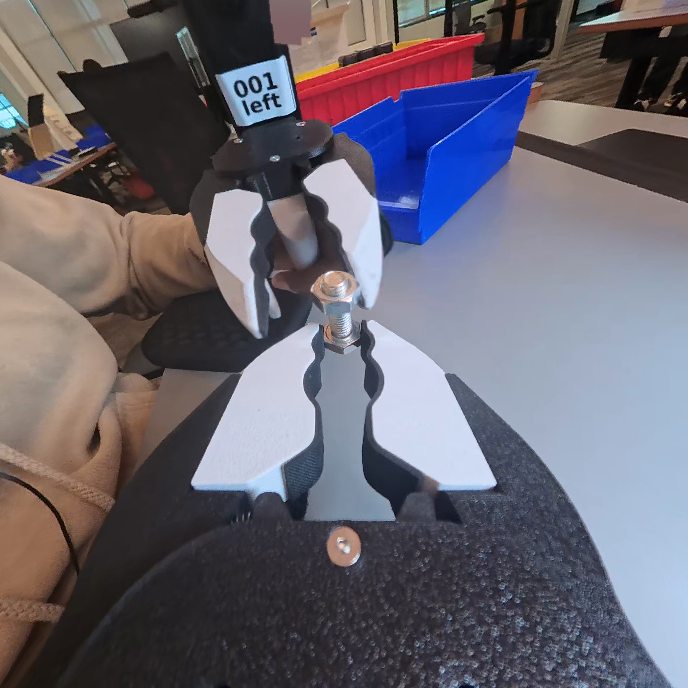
### Distance between the silver bolt at (339, 324) and the silver nut at (335, 296) please
Measure in cm. Answer in JSON.
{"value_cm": 1.6}

### Which of the silver nut at (335, 296) and the red bin at (391, 70) is at the greater distance from the camera? Answer in JSON.
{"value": "red bin"}

### distance from camera to the grey table at (540, 297), in cm? Answer in JSON.
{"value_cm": 25.0}

### quick check: the black chair at (147, 122) or point (416, 163) closer to cam? Answer in JSON.
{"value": "point (416, 163)"}

### camera to the blue bin at (465, 149) distance pls
Measure in cm. Answer in JSON.
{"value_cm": 31.8}

### How far does the silver bolt at (339, 324) lie from the point of view of this shot, in cm? Answer in JSON.
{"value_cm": 11.8}

